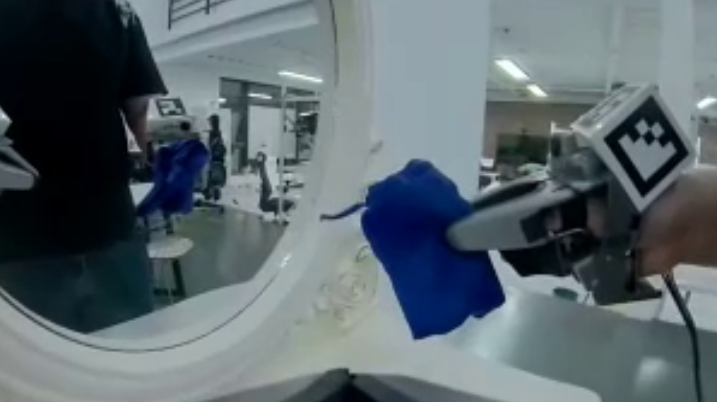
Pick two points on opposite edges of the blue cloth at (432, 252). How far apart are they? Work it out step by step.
Physical size ~ 13.4 cm
Edges: (395, 175), (464, 318)
Size in the image = sqrt((464 - 395)**2 + (318 - 175)**2) = 159 px
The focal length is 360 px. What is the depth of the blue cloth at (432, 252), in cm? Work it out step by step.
Depth = focal length * physical size / size in the image = 360 * 13.4 / 159 = 30.3 cm
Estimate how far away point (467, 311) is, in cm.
28.8
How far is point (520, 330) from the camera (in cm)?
229.2
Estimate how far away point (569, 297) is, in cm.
284.6
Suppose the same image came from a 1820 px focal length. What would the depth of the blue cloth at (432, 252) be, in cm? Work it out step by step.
Depth = focal length * physical size / size in the image = 1820 * 13.4 / 159 = 153.4 cm
